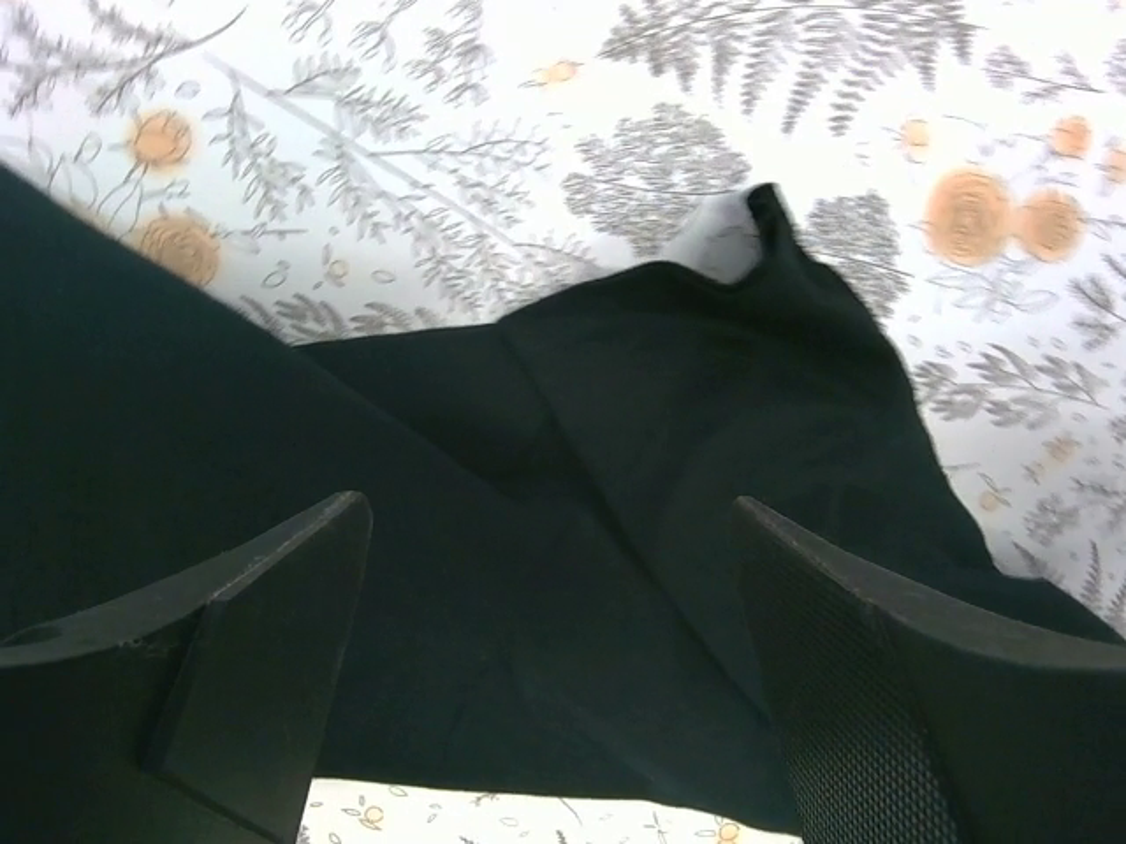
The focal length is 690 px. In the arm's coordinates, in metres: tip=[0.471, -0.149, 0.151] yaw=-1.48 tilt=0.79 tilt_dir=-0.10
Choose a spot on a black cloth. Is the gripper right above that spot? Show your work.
Black cloth: pixel (553, 458)
Where the gripper would land: (486, 442)
Offset right in the image ≈ 0.026 m
Offset up in the image ≈ -0.006 m
Image right, in the arm's axes = (cos(yaw), sin(yaw)) = (cos(-1.48), sin(-1.48)) = (0.091, -0.996)
Image up, in the arm's axes = (-sin(yaw), cos(yaw)) = (0.996, 0.091)
Move = offset right × image right + offset up × image up = 0.026 × (0.091, -0.996) + (-0.006) × (0.996, 0.091) = (-0.004, -0.026) m
Target = tip + move = (0.471, -0.149) + (-0.004, -0.026) = (0.467, -0.175) m
Length of the move = √((-0.004)² + (-0.026)²) = 0.026 m
Lined up (within 0.02 m)? 0.026 ≥ 0.02, so no
